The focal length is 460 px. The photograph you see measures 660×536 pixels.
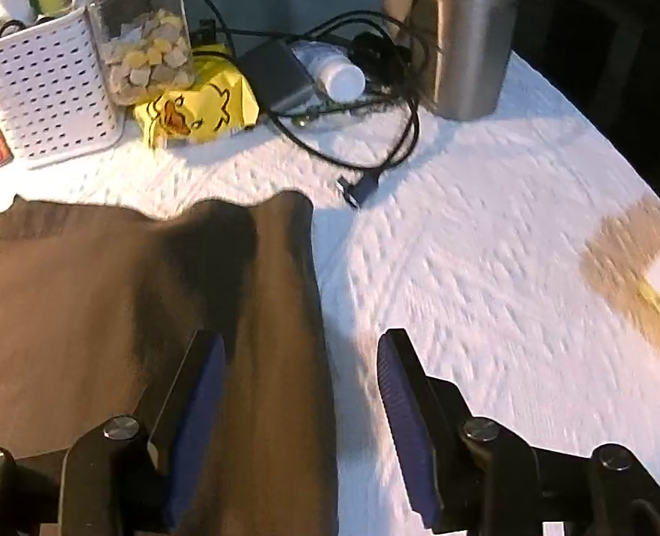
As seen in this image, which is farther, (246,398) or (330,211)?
(330,211)

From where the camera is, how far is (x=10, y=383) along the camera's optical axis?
0.185 metres

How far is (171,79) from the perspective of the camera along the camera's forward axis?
29.5cm

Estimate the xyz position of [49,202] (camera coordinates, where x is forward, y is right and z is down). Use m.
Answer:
(0.254, -0.178, -0.038)

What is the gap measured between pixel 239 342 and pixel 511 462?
0.158 meters

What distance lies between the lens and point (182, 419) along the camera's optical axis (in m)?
0.084

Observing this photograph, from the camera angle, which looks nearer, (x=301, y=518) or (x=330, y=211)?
(x=301, y=518)

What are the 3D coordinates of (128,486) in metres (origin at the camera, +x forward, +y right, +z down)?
(0.067, -0.033, 0.038)

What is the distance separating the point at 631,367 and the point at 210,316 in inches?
8.43

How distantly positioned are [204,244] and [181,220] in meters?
0.021

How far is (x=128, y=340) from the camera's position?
19.7cm

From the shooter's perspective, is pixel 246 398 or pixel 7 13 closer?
pixel 246 398

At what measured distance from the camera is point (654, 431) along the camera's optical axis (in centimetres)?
17.5

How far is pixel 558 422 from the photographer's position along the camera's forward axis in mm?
186

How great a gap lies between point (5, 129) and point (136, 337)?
223 mm

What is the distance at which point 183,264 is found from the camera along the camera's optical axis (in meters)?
0.227

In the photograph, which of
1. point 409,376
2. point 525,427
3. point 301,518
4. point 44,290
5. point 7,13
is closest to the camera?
point 409,376

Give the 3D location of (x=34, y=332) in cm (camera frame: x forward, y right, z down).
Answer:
(20.0, -14.9, 3.7)

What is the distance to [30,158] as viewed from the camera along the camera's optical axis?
30.2 centimetres

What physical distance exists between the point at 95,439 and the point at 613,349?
9.10 inches

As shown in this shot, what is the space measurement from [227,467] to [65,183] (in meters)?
0.242

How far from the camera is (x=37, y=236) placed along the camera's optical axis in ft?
0.796

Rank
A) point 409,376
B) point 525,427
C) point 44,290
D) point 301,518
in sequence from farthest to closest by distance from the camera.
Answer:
point 44,290
point 525,427
point 301,518
point 409,376
